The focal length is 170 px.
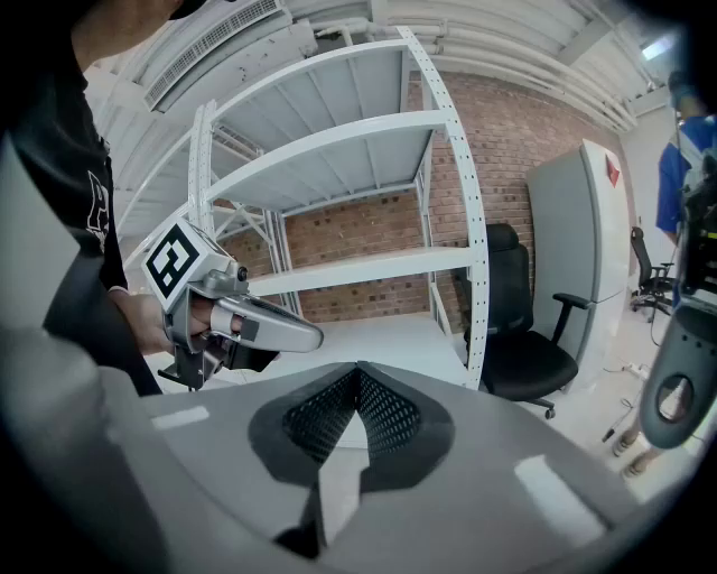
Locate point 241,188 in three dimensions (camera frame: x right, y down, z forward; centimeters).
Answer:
(-47.9, -38.9, 55.6)

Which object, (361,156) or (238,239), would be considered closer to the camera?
(361,156)

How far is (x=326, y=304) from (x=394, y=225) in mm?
737

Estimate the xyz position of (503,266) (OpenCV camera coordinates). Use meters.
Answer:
(0.870, -0.112, 0.847)

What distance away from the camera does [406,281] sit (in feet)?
3.698

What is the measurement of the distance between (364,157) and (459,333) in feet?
4.254

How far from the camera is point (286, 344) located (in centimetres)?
15.5

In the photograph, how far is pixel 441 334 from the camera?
0.799m

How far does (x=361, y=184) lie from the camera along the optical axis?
2.974 feet

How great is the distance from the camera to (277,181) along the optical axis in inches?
24.02

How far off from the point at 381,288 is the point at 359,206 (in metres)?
0.578

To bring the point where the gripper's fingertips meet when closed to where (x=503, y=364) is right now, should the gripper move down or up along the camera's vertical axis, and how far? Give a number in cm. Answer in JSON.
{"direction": "down", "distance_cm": 34.2}

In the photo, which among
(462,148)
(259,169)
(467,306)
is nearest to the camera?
(462,148)

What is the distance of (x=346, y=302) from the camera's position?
1.215 m

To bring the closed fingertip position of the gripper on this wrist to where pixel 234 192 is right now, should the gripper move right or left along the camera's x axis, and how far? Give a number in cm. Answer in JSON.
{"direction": "left", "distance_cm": 50.5}

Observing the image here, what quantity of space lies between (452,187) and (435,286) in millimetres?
690

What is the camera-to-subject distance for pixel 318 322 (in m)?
1.283

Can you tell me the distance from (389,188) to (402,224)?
24.7 centimetres

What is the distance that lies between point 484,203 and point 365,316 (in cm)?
118.0

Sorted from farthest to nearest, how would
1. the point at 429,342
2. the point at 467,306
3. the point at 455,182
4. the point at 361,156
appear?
the point at 467,306 → the point at 455,182 → the point at 429,342 → the point at 361,156

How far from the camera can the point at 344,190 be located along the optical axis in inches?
37.84

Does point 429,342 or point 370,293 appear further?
point 370,293

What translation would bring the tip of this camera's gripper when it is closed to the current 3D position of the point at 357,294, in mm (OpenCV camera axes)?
(-4, 14, 1084)

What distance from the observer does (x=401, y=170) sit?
0.785 metres

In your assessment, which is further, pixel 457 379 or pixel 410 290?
pixel 410 290

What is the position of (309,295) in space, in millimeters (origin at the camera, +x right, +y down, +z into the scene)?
(-373, 80, 1248)

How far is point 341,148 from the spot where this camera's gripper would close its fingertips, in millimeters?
663
